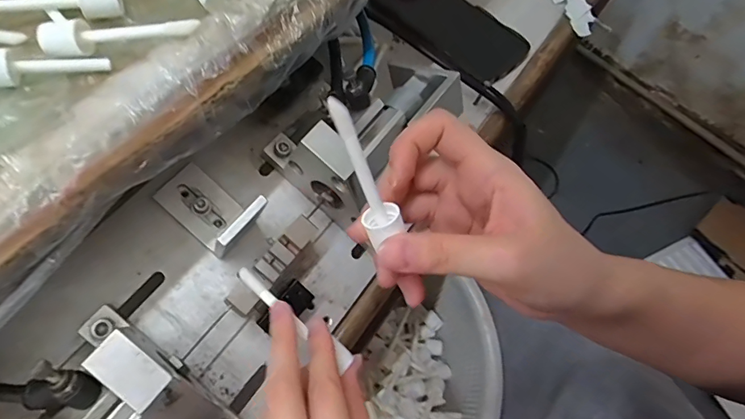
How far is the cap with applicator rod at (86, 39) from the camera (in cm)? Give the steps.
Endpoints: (36, 40), (194, 30)
Physical span ≈ 8.4 cm
Span in the image = √((194 - 36)² + (40 - 30)²) = 158 px
Focal length ≈ 450 px
Distance from the camera = focal length · physical span / span in the image = 450 · 8.4 / 158 = 23.9 cm
